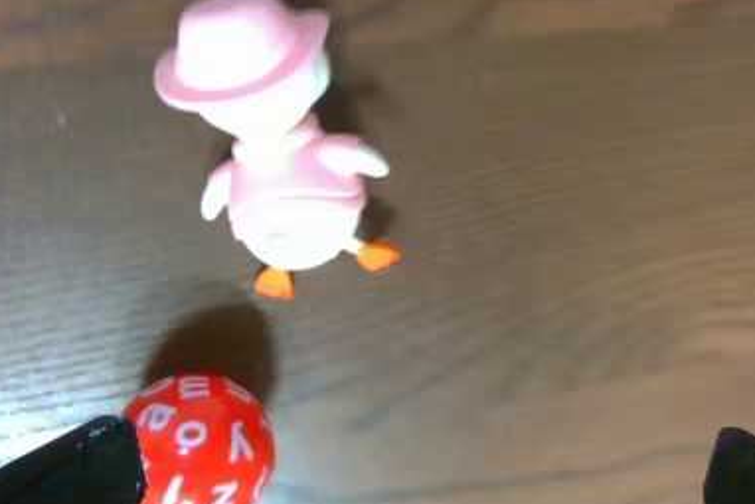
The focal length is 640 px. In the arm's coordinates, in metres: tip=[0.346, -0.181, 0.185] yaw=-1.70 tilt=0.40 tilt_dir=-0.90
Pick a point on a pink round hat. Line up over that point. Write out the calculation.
Pink round hat: at (248, 44)
Going straight down, the gripper lands at: (298, 268)
Gap right in the image ~ -0.018 m
Gap up in the image ~ 0.081 m
Image right, in the arm's axes = (cos(yaw), sin(yaw)) = (cos(-1.70), sin(-1.70)) = (-0.129, -0.992)
Image up, in the arm's axes = (-sin(yaw), cos(yaw)) = (0.992, -0.129)
Move = gap right * image right + gap up * image up = -0.018 * (-0.129, -0.992) + 0.081 * (0.992, -0.129) = (0.083, 0.007) m
Goal = tip + move = (0.346, -0.181) + (0.083, 0.007) = (0.429, -0.174) m
Distance to move = sqrt(0.083**2 + 0.007**2) = 0.083 m
Lined up before moving (within 0.02 m)? 0.083 >= 0.02, so no
